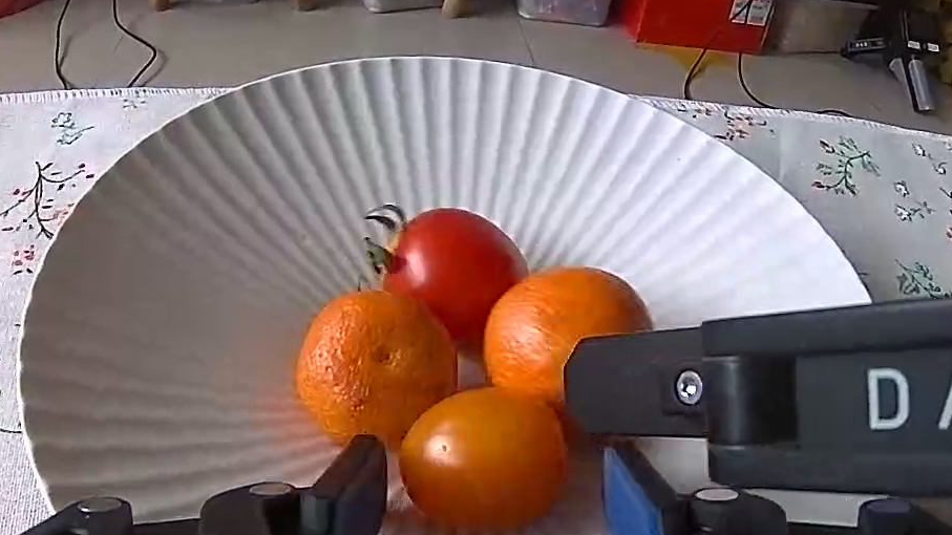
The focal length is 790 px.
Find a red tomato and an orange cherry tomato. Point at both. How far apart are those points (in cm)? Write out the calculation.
Red tomato: pixel (456, 263), depth: about 19.5 cm
Orange cherry tomato: pixel (485, 462), depth: about 14.9 cm
Difference across the image: about 4.0 cm
Depth difference = 19.5 - 14.9 = 4.6 cm
Straight-line distance = sqrt(difference across the image^2 + depth difference^2) = sqrt(4.0^2 + 4.6^2) = 6.1 cm
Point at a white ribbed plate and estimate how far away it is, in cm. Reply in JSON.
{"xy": [182, 282], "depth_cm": 19.0}
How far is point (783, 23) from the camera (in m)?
1.186
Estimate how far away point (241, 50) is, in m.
0.991
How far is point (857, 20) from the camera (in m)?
1.208
